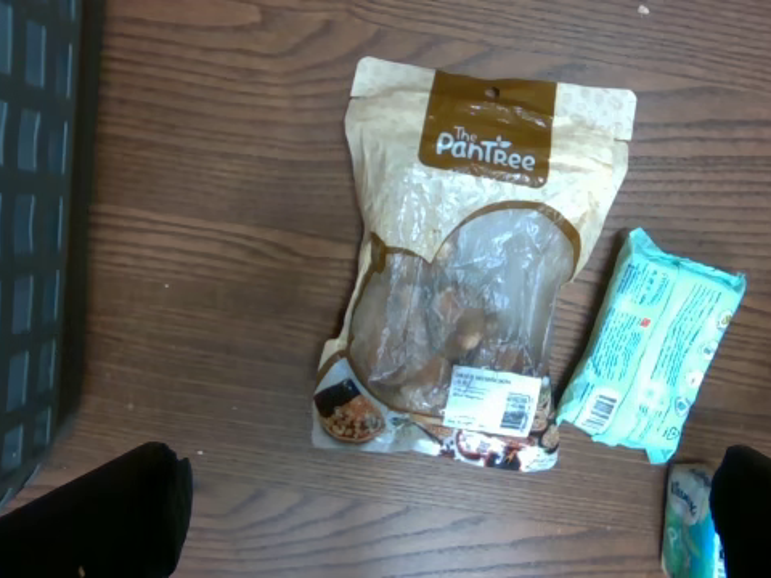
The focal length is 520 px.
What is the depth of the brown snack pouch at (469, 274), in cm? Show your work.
True size ≈ 21.4 cm
Opposite edges: (447, 454), (494, 80)
Size in pixels = √((494 − 447)² + (454 − 80)²) = 377 px
Depth = focal length × true size / size in pixels = 520 × 21.4 / 377 = 29.5 cm
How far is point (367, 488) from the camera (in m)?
0.328
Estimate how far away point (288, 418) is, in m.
0.321
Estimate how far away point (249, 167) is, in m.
0.303
